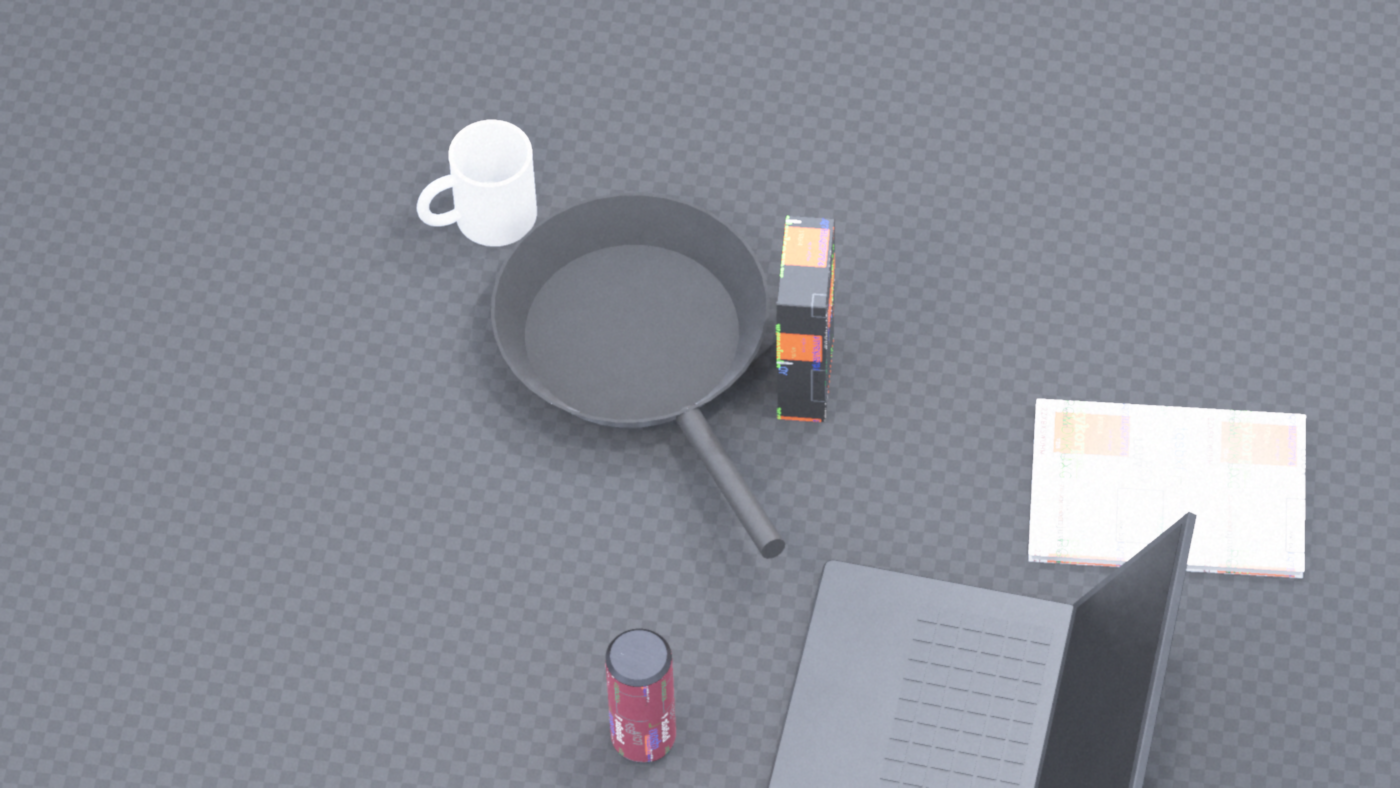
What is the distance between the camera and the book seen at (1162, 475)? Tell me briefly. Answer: Along the camera's viewing axis, the book seen at (1162, 475) is 3.71 m out.
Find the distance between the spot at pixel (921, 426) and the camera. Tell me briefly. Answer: The depth of the spot at pixel (921, 426) is 3.75 m.
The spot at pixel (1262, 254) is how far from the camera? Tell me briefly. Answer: The spot at pixel (1262, 254) sits 3.84 m from the camera.
